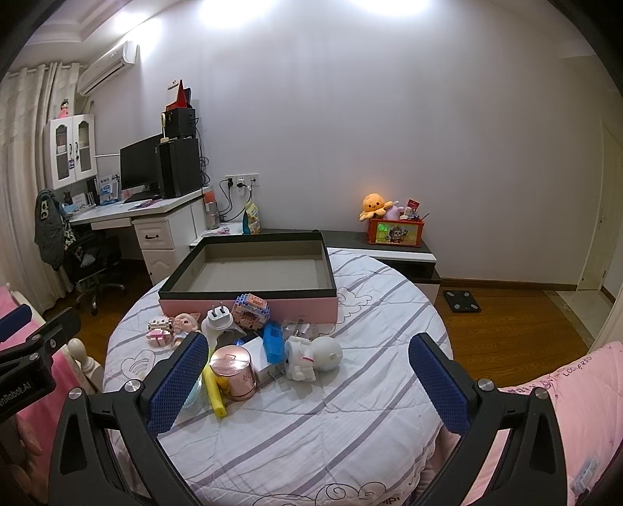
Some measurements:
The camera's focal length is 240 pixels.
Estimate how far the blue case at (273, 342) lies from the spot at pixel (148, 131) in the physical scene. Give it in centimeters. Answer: I'd say 204.6 cm.
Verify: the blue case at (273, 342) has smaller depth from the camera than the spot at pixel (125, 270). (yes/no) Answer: yes
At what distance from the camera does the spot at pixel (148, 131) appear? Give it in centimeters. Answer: Roughly 139.4 cm.
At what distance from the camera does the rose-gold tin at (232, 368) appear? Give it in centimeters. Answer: It's roughly 21.9 cm from the lens.
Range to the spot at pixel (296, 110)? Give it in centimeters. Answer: Roughly 126.3 cm from the viewpoint.
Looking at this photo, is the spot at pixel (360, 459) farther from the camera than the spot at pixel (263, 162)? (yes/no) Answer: no
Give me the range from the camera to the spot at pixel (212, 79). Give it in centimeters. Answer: Its depth is about 118.3 cm.
